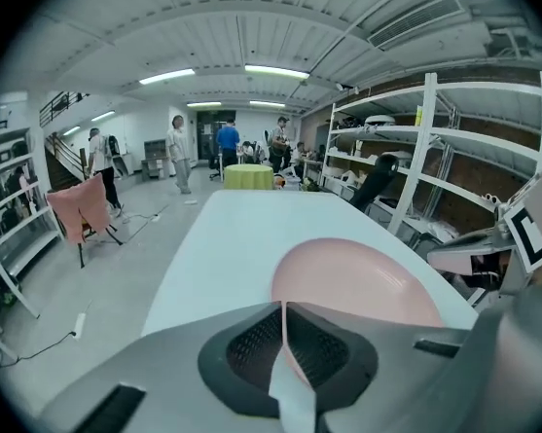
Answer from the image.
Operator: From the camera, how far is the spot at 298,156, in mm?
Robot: Roughly 4270 millimeters
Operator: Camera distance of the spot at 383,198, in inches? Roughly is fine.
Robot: Roughly 57 inches
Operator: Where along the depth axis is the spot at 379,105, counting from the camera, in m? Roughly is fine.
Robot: Roughly 1.53 meters
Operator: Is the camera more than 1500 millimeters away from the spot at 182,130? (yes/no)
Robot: Yes
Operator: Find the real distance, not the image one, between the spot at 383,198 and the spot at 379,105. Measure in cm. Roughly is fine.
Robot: Roughly 143 centimeters
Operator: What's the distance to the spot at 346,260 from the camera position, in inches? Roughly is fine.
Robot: Roughly 10 inches
